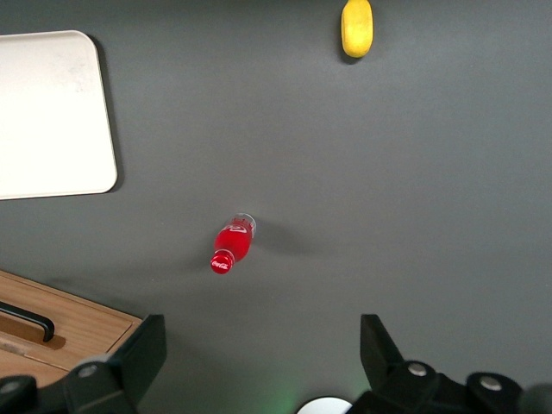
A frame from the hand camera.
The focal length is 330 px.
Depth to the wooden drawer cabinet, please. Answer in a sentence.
The depth is 58.2 cm.
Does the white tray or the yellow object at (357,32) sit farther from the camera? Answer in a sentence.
The white tray is more distant.
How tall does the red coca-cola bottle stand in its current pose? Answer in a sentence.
It's 19.0 cm tall.
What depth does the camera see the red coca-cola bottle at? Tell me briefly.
About 47.5 cm.
